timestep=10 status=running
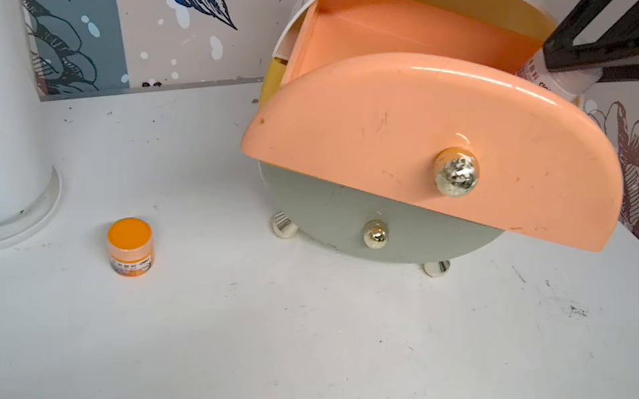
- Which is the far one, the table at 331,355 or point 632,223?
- Point 632,223
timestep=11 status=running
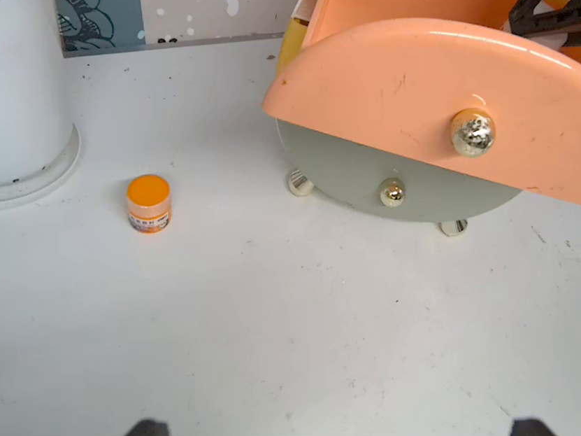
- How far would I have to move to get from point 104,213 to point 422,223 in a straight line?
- 0.290 m
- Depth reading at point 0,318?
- 0.353 m
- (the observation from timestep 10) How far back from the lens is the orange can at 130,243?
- 0.358 m
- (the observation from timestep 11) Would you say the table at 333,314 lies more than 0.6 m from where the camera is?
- No
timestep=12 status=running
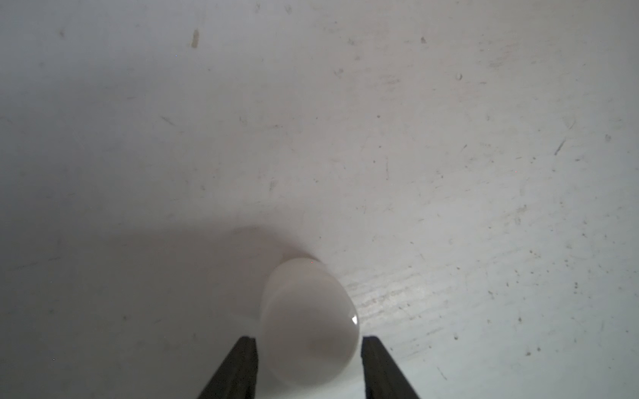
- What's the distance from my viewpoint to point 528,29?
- 0.137 m
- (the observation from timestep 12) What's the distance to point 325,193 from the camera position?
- 0.117 m
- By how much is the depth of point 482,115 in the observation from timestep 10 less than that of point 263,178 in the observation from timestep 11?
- 0.257 m
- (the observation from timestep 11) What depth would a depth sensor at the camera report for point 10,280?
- 0.370 m
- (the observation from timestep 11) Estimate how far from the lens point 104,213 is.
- 0.415 m
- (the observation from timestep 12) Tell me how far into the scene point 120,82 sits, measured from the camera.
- 0.104 m
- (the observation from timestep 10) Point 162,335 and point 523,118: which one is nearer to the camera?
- Point 523,118
